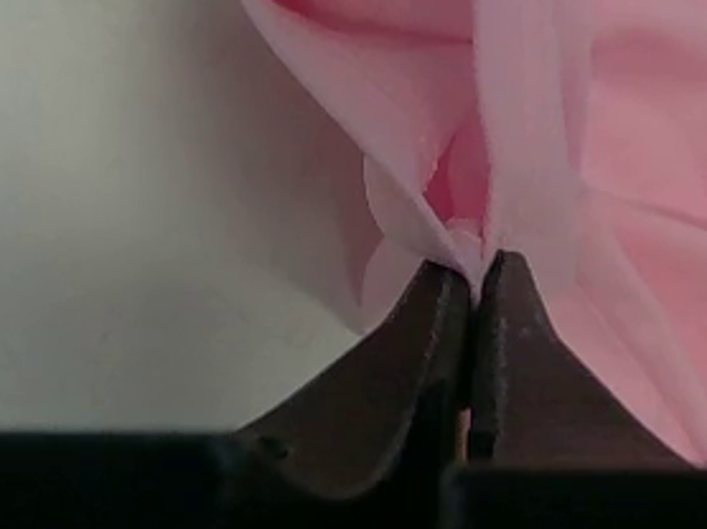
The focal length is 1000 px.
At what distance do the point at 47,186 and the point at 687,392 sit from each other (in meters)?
0.218

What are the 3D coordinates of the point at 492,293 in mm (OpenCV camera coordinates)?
(17, 4, 122)

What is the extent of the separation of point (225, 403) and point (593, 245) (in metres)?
0.126

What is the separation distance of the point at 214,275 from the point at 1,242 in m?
0.057

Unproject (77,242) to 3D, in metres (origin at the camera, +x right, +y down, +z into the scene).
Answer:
(-0.074, -0.007, 0.290)

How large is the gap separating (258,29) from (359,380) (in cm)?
19.6

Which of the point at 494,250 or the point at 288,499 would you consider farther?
the point at 494,250

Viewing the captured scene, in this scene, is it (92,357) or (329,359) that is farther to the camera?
(329,359)

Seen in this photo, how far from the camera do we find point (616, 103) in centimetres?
32.8

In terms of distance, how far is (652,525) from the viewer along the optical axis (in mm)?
32

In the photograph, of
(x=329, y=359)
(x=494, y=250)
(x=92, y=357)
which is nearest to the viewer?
(x=494, y=250)

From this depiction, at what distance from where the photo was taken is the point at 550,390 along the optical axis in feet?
0.301

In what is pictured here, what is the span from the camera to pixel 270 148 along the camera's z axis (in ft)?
0.991

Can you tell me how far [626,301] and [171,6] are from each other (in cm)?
17.3

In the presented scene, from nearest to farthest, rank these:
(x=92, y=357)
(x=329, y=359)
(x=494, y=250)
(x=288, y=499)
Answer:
1. (x=288, y=499)
2. (x=494, y=250)
3. (x=92, y=357)
4. (x=329, y=359)

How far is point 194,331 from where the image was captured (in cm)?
30.7

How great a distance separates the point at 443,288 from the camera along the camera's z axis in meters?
0.124

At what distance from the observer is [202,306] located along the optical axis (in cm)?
30.6

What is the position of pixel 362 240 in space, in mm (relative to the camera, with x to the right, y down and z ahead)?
(4, -8, 318)

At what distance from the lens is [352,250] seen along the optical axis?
1.042ft

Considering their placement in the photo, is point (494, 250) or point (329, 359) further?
point (329, 359)

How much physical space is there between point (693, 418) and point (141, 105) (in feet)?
0.696

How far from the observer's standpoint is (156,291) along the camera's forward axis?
0.300 metres
